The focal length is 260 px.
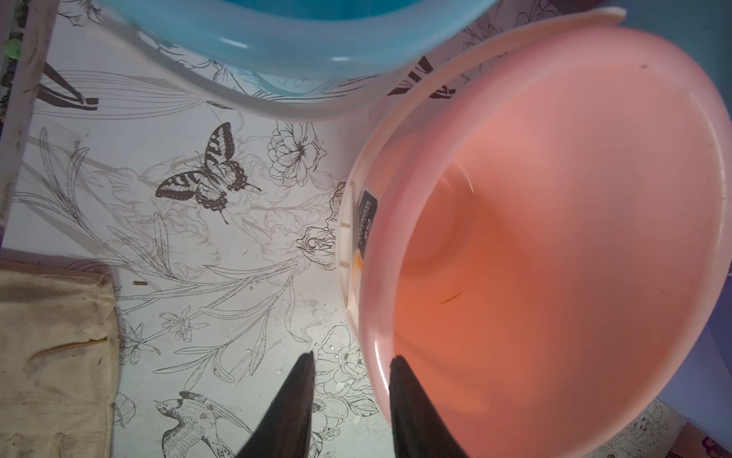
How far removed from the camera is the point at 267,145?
25.1 centimetres

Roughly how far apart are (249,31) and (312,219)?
0.20m

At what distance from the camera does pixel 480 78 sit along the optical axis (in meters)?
0.10

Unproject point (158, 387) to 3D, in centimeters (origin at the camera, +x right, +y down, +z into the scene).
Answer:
(-21.1, 16.4, 27.6)

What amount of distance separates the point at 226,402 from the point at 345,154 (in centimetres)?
29.7

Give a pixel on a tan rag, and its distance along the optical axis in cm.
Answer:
(52, 357), 23.8 cm

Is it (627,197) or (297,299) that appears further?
(297,299)

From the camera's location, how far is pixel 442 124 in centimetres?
10.0

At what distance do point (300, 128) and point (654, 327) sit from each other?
0.974 feet

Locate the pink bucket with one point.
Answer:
[554, 237]

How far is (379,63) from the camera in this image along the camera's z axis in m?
0.09

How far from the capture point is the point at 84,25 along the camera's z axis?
20.3 cm

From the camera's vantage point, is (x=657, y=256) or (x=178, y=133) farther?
(x=178, y=133)

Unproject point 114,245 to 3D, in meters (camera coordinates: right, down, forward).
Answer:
(-0.224, 0.019, 0.240)

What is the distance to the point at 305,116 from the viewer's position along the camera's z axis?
25.3 centimetres

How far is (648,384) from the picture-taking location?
0.509 ft

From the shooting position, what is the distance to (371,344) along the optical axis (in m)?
0.11

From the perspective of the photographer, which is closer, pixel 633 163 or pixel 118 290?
pixel 633 163

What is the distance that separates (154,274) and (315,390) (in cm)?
21.9
